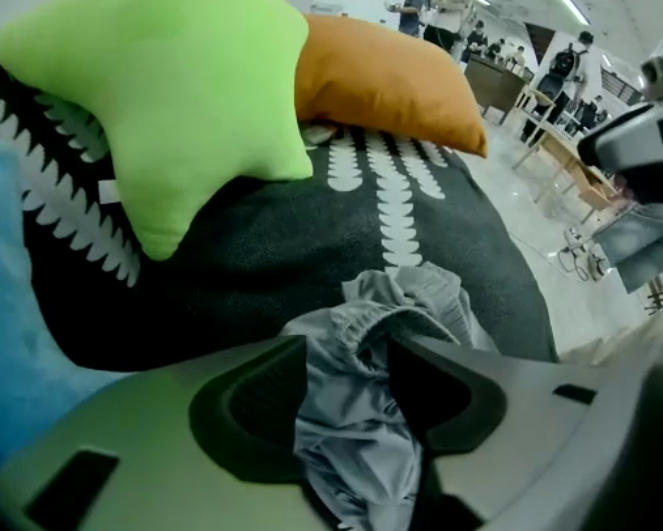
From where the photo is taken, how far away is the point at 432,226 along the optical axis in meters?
0.239

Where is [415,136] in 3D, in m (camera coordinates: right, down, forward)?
(0.147, -0.226, 0.285)

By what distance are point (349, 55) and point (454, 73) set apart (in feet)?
0.796

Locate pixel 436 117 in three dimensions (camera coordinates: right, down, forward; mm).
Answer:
(172, -242, 243)

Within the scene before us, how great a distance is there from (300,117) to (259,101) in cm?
13.5

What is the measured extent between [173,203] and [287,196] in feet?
0.444

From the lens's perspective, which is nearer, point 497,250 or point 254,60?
point 254,60

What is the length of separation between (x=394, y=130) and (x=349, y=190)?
0.501 feet

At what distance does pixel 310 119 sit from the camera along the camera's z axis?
26.3 centimetres

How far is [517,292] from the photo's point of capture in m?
0.216

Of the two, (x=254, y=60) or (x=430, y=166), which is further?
(x=430, y=166)

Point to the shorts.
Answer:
[361,411]

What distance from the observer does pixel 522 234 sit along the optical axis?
84.8 cm

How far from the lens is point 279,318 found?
186 millimetres

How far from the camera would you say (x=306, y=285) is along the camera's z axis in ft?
0.657

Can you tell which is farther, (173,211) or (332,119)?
(332,119)

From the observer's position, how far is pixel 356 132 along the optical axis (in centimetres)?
34.4

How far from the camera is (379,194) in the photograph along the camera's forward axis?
0.251 metres
